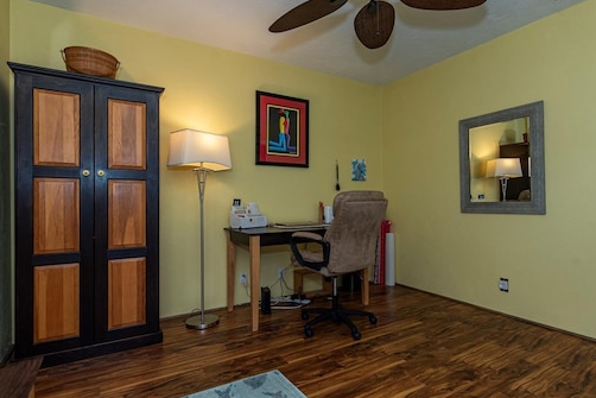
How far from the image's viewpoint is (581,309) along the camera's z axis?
234cm

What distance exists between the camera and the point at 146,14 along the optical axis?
2.83 metres

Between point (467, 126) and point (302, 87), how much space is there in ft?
5.88

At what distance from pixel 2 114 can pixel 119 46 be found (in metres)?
0.99

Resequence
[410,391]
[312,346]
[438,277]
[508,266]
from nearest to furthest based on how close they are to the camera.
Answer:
[410,391] → [312,346] → [508,266] → [438,277]

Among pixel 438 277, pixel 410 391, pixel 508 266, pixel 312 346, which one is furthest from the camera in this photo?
pixel 438 277

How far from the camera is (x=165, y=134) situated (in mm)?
3142

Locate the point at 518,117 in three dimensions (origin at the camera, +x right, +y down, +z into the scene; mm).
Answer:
(1896, -702, 2758)

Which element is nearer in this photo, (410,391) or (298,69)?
(410,391)

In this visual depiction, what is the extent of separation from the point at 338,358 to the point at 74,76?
99.2 inches

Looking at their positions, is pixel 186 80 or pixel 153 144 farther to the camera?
pixel 186 80

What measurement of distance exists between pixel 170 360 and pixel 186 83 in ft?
7.60

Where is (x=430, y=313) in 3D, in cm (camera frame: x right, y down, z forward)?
(122, 105, 299)

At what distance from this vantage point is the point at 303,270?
362 cm

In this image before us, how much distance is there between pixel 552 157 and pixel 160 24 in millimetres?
3372

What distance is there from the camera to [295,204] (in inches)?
148

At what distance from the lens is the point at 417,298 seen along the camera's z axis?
3423mm

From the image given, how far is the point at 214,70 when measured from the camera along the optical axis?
11.0 ft

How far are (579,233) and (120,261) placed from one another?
11.0 feet

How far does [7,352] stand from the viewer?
7.82 ft

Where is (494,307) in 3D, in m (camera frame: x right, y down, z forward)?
(1.82, 1.00, 2.95)

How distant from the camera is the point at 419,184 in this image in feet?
12.3
